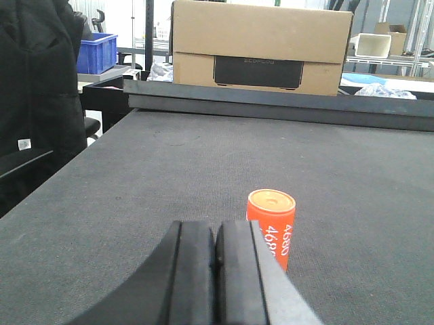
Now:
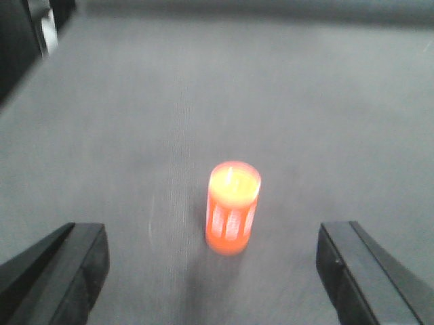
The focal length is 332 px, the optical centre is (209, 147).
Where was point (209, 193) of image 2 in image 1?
[248, 208]
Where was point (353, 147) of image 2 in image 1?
[384, 211]
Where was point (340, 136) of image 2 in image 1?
[370, 202]
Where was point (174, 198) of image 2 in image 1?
hidden
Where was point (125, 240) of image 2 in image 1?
hidden
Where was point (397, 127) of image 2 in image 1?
[426, 199]
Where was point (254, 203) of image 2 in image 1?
[291, 219]
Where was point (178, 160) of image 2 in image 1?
[214, 210]
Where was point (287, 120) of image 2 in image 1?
[316, 187]
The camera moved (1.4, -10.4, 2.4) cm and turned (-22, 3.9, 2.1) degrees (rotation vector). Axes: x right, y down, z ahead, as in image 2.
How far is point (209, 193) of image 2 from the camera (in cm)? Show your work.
Same point in image 1: (248, 208)
Lens distortion: small
With the camera's turn undone = (248, 208) rotated by (22, -3.9, -2.1) degrees = (225, 78)
Shift in y = 78 - 193 = -115 px
Pixels from centre = 78 - 147 = -69 px
Depth = (focal length × move down - pixels from centre × move ahead) / shift = (332 × (-10.4) - (-69) × 2.4) / (-115) = (-3452.8 - (-165.6)) / (-115) = -3287.2 / (-115) = 28.6 cm
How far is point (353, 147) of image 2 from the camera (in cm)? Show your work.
Same point in image 1: (384, 211)
Lens distortion: small
With the camera's turn undone = (384, 211) rotated by (22, -3.9, -2.1) degrees = (356, 76)
Shift in y = 76 - 147 = -71 px
Pixels from centre = 76 - 147 = -71 px
Depth = (focal length × move down - pixels from centre × move ahead) / shift = (332 × (-10.4) - (-71) × 2.4) / (-71) = (-3452.8 - (-170.4)) / (-71) = -3282.4 / (-71) = 46.2 cm
